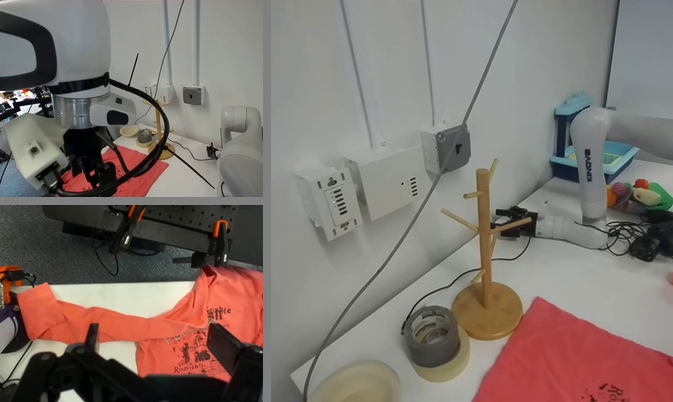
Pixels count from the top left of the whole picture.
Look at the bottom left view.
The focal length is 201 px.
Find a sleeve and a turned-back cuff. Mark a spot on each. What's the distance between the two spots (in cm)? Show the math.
Sleeve: at (112, 324), depth ≈ 53.3 cm
Turned-back cuff: at (41, 310), depth ≈ 49.3 cm
Difference across the image ≈ 17.9 cm
Depth difference = 53.3 − 49.3 = 4.0 cm
Distance = √(difference across the image² + depth difference²) = √(17.9² + 4.0²) = 18.3 cm
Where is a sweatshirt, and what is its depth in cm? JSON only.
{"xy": [173, 330], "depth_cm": 56.3}
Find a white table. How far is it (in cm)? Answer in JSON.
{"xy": [115, 298], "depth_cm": 54.3}
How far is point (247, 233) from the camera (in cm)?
52.3
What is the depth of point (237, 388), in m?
0.08
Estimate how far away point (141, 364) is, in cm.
58.8
